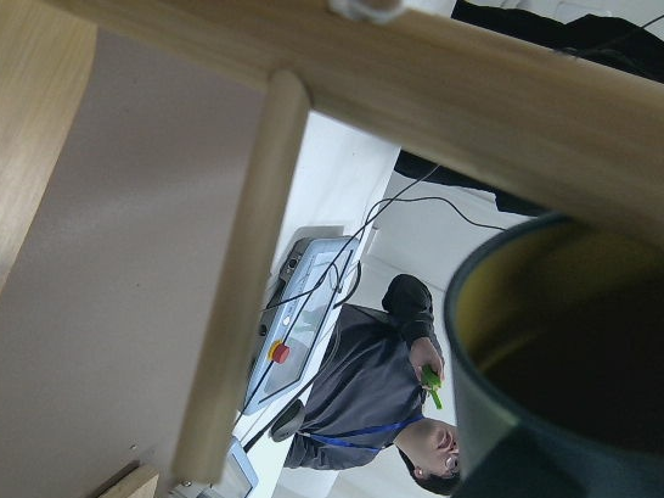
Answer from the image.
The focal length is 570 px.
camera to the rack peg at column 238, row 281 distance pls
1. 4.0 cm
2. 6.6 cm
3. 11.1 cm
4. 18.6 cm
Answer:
3
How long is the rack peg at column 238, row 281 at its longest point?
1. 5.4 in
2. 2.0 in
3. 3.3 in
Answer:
3
